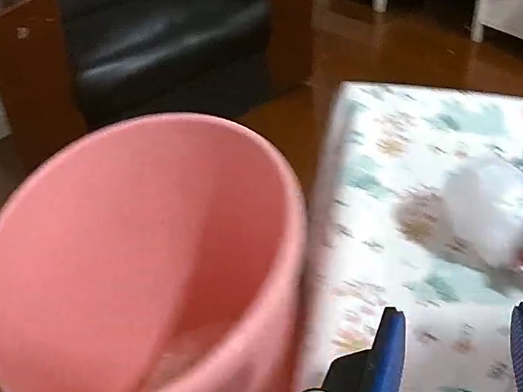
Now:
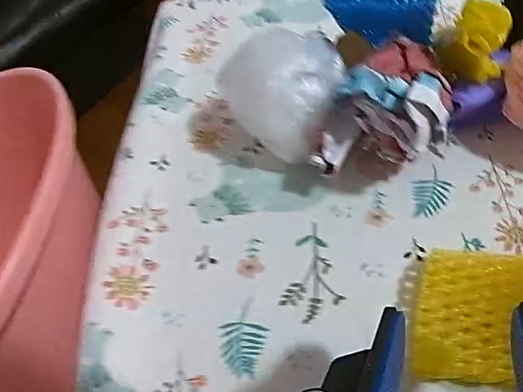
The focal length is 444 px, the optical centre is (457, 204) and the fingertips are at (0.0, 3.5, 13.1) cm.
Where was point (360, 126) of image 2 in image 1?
out of view
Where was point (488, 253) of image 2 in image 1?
out of view
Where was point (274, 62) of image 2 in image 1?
[499, 187]
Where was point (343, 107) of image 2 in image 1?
out of view
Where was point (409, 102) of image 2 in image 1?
out of view
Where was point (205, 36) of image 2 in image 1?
[394, 130]
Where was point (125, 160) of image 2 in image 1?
[341, 236]
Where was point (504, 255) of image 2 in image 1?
out of view
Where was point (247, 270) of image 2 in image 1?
[460, 348]
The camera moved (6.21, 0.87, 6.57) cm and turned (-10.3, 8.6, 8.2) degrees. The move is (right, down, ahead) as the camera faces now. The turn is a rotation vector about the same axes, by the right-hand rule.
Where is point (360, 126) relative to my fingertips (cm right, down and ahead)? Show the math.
Same point in image 1: out of view, so can't triangulate
Depth ≈ 18.3 cm
Right of the camera = (x - centre x) * depth / focal length = (360 - 457) * 18.3 / 444 = -4.0 cm
Down from the camera = (y - centre y) * depth / focal length = (126 - 204) * 18.3 / 444 = -3.2 cm
From the fingertips = (right, down, depth) - fingertips = (-4.0, -3.2, 18.3) - (0.0, 3.5, 13.1) = (-4.0, -6.7, 5.2) cm
Between the fingers? no
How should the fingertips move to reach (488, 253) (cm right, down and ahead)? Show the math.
Same point in image 1: out of view, so can't triangulate
Depth ≈ 18.1 cm
Right of the camera = (x - centre x) * depth / focal length = (488 - 457) * 18.1 / 444 = 1.3 cm
Down from the camera = (y - centre y) * depth / focal length = (253 - 204) * 18.1 / 444 = 2.0 cm
From the fingertips = (right, down, depth) - fingertips = (1.3, 2.0, 18.1) - (0.0, 3.5, 13.1) = (1.3, -1.5, 5.0) cm
Between the fingers? no
